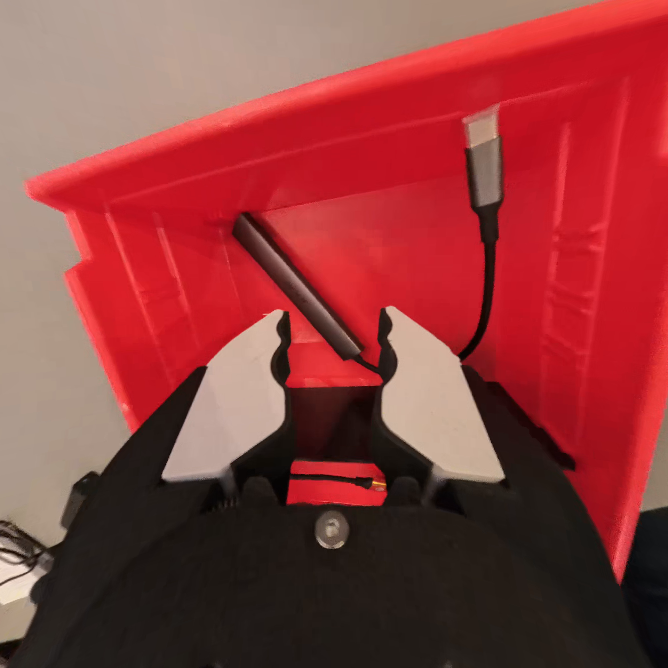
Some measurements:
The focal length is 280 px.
Q1. Give the depth of the spot at (503, 216) relative to the camera.
A1. 16.3 cm

Q2. Estimate depth: the spot at (494, 65).
A2. 7.1 cm

Q3. From where this photo was taken, how far away is the spot at (531, 172)?
A3. 13.0 cm

Q4. From where this photo was taken, how far away is the spot at (485, 131)?
A4. 9.0 cm

Q5. For the spot at (408, 265) and the spot at (611, 451), which is farther from the camera?
A5. The spot at (408, 265)

Q6. What's the camera's distance to the spot at (305, 205)?
A6. 18.3 cm

